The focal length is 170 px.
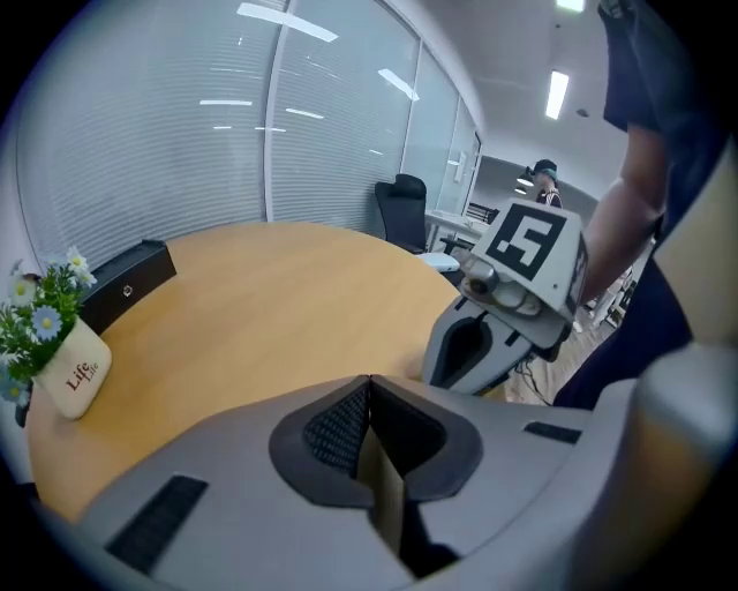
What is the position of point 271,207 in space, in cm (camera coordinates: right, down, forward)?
(-48.0, -42.8, 75.6)

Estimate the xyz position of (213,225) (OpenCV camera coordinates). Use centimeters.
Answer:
(-67.5, -29.5, 59.0)

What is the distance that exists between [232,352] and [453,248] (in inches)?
59.93

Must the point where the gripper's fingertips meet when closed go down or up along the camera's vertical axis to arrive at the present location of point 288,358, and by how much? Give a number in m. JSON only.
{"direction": "down", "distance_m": 0.024}

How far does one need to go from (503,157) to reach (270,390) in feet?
15.19

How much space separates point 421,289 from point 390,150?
1339mm

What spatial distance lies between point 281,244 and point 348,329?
1.208 feet

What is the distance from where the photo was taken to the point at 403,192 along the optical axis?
3.967ft

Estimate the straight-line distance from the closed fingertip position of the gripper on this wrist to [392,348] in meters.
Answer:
0.12

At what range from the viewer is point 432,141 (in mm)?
1441

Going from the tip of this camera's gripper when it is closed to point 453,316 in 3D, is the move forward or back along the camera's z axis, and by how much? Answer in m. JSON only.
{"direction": "forward", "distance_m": 0.059}

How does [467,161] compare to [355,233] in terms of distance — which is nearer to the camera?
[355,233]

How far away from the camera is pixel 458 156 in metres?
2.01

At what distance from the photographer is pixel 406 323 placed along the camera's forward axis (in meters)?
0.27

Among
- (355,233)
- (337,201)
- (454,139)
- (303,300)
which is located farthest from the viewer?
(454,139)

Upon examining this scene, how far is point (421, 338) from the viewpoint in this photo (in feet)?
0.80

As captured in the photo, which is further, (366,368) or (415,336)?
(415,336)

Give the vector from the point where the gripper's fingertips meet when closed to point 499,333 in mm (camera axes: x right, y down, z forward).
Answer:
(101, -20, 12)

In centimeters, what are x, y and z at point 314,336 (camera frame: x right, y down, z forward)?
(-7.0, 5.8, 22.0)

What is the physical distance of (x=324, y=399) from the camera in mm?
72

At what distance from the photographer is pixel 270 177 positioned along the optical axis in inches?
26.66

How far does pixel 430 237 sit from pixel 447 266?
4.893 ft

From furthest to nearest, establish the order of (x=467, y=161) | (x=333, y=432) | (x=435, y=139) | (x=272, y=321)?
(x=467, y=161), (x=435, y=139), (x=272, y=321), (x=333, y=432)

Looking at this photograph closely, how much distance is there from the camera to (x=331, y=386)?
0.09 meters

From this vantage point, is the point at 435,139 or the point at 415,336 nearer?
the point at 415,336

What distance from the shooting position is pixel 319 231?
596mm

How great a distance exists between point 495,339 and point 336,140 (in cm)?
118.0
